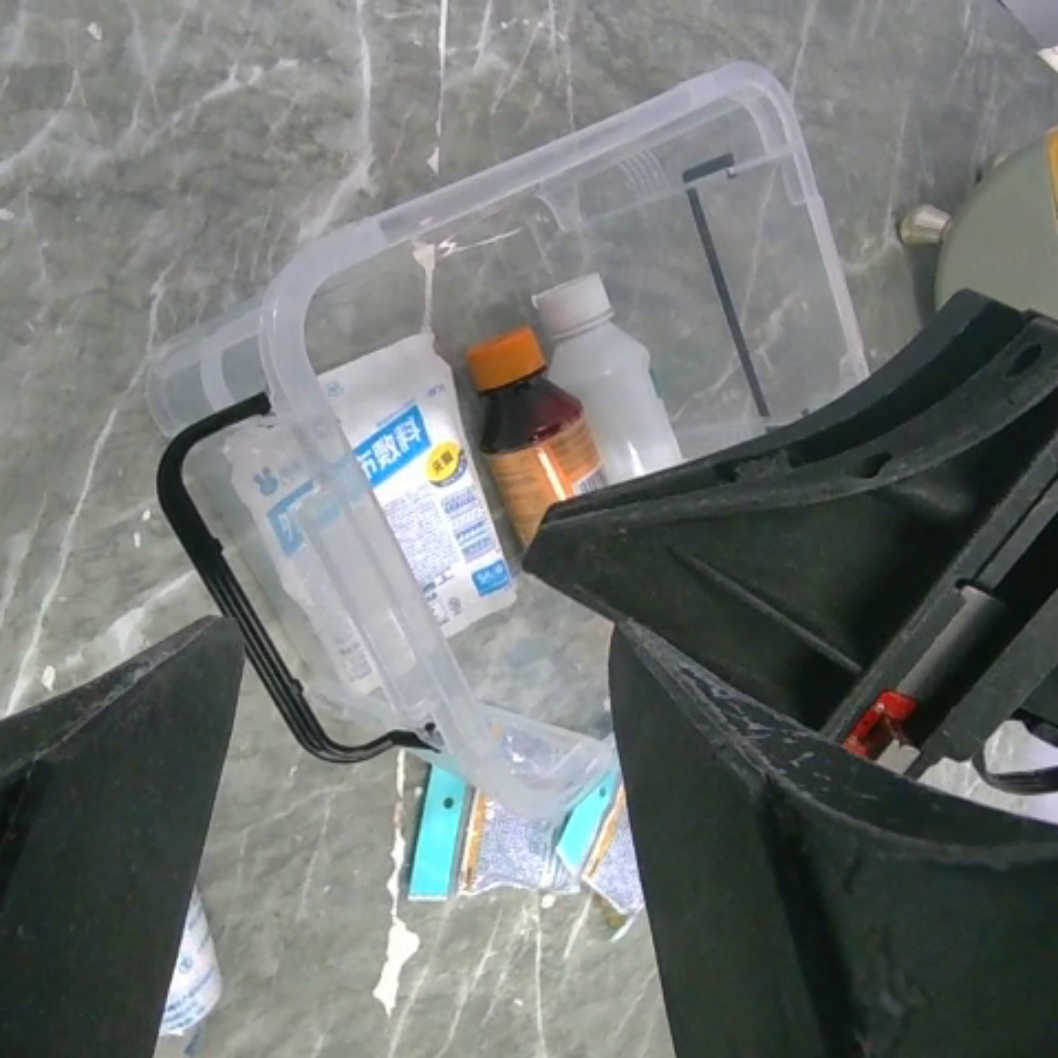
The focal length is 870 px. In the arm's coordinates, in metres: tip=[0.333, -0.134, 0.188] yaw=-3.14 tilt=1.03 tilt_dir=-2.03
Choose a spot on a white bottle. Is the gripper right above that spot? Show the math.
White bottle: pixel (598, 362)
Going straight down, the gripper lands at: (158, 590)
Gap right in the image ≈ 0.167 m
Gap up in the image ≈ 0.091 m
Image right, in the arm's axes = (cos(yaw), sin(yaw)) = (cos(-3.14), sin(-3.14)) = (-1.000, -0.002)
Image up, in the arm's axes = (-sin(yaw), cos(yaw)) = (0.002, -1.000)
Move = gap right × image right + gap up × image up = 0.167 × (-1.000, -0.002) + 0.091 × (0.002, -1.000) = (-0.167, -0.091) m
Target = tip + move = (0.333, -0.134) + (-0.167, -0.091) = (0.166, -0.225) m
Length of the move = √((-0.167)² + (-0.091)²) = 0.190 m
Lined up (within 0.02 m)? 0.190 ≥ 0.02, so no
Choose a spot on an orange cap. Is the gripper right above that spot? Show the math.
Orange cap: pixel (505, 358)
Going straight down, the gripper lands at: (158, 590)
Gap right in the image ≈ 0.122 m
Gap up in the image ≈ 0.088 m
Image right, in the arm's axes = (cos(yaw), sin(yaw)) = (cos(-3.14), sin(-3.14)) = (-1.000, -0.002)
Image up, in the arm's axes = (-sin(yaw), cos(yaw)) = (0.002, -1.000)
Move = gap right × image right + gap up × image up = 0.122 × (-1.000, -0.002) + 0.088 × (0.002, -1.000) = (-0.122, -0.088) m
Target = tip + move = (0.333, -0.134) + (-0.122, -0.088) = (0.211, -0.222) m
Length of the move = √((-0.122)² + (-0.088)²) = 0.150 m
Lined up (within 0.02 m)? 0.150 ≥ 0.02, so no
